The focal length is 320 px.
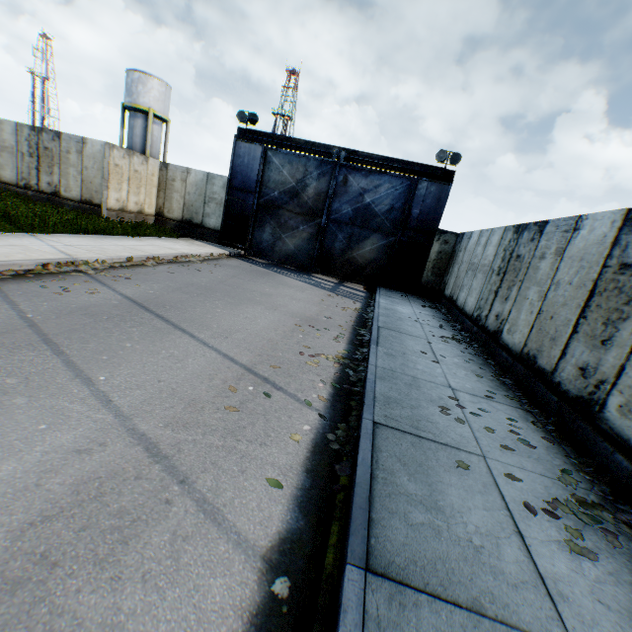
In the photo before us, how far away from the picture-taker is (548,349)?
5.66 m

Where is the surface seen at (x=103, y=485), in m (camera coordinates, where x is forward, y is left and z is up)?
(2.51, 1.69, -1.34)

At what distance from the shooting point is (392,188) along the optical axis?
15438mm

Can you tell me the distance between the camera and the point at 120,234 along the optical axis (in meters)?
13.5

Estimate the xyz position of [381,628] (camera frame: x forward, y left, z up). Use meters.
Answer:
(1.83, -0.38, -1.81)

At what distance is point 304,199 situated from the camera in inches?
645

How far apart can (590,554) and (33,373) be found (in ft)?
19.0

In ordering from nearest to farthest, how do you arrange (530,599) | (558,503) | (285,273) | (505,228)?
(530,599)
(558,503)
(505,228)
(285,273)

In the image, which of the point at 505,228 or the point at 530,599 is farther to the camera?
the point at 505,228

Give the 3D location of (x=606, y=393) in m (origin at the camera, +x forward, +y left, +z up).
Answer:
(4.16, -3.83, -1.02)

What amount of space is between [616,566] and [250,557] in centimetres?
305

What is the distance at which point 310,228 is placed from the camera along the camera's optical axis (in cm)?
1666

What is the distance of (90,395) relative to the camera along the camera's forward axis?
11.4ft

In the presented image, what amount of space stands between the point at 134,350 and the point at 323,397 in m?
2.87

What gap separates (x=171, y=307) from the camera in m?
6.77

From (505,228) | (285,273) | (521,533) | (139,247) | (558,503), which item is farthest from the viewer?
(285,273)

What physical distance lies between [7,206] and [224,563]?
582 inches

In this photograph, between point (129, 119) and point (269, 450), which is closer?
point (269, 450)

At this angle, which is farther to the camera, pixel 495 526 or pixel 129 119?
pixel 129 119

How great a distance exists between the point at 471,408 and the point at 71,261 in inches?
369

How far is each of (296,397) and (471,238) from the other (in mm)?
11302

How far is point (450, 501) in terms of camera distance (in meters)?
2.94

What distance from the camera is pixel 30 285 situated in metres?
6.11
